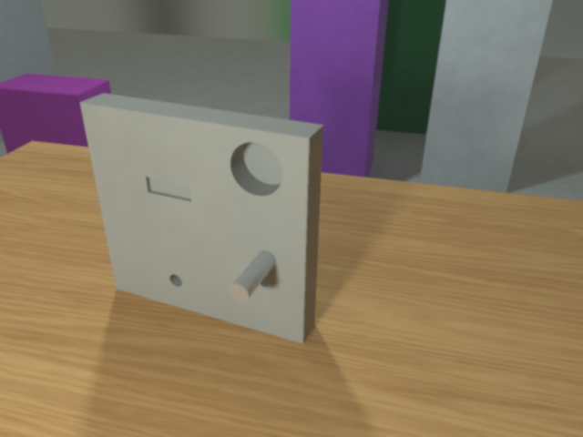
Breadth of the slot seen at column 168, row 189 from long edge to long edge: 0.014 m
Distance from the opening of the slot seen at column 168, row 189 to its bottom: 0.004 m
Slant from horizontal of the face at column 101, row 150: 90 degrees
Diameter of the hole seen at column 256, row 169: 0.040 m
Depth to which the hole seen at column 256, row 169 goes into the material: 0.021 m
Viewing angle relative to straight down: 61 degrees
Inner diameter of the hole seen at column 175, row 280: 0.012 m
